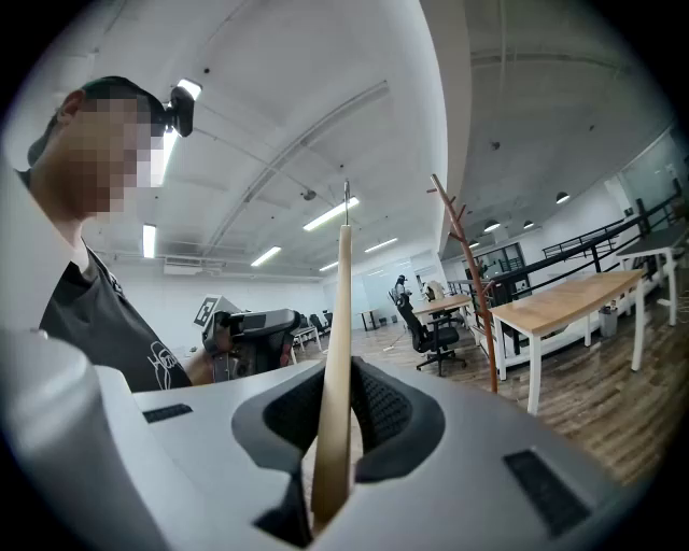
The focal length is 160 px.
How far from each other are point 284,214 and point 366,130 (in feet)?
8.270

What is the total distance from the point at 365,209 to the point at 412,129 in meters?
2.391

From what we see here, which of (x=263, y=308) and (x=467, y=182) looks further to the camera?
(x=263, y=308)

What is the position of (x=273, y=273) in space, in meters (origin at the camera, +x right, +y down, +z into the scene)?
(-2.388, -0.044, 5.219)

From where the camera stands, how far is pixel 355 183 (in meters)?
3.178

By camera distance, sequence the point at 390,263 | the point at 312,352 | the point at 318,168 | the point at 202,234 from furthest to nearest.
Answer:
the point at 390,263 → the point at 312,352 → the point at 202,234 → the point at 318,168

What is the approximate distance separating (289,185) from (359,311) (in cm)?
483.6

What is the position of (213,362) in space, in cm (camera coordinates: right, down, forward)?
(-18.6, 12.3, 17.7)

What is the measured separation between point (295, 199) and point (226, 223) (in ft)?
5.090

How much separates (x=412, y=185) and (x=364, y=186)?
1.275 meters

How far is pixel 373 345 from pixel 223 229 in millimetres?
4419

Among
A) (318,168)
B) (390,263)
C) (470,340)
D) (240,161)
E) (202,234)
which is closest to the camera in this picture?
(240,161)

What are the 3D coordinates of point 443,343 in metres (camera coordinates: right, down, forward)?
(1.134, 0.795, 1.633)

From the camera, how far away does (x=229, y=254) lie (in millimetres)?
4172

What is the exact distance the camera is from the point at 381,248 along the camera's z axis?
612.5cm

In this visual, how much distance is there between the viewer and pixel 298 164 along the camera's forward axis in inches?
92.85

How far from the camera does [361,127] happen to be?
1.917m

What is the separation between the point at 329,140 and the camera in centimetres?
205.5

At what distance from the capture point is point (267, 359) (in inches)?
7.86

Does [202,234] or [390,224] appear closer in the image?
[202,234]

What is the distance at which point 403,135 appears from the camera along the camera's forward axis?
2117 mm

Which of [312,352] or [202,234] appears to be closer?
[202,234]

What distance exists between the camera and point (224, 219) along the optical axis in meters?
2.748
